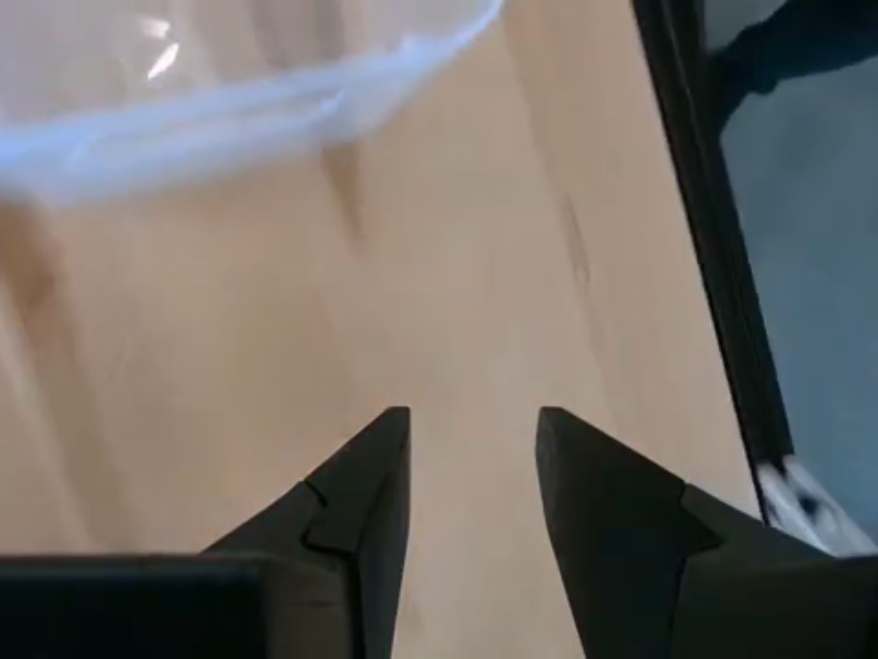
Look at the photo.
If the camera had to face the tupperware seen at column 171, row 101 squarely, which way would it rotate, left or right?
Left

Would a leftward swipe starting at the tupperware seen at column 171, row 101, as seen by the camera, head toward the black frame rail seen at column 701, row 202?
No

If grasping right here misses the black frame rail seen at column 701, row 202, was the gripper too far to the left or right in the camera view?
Left

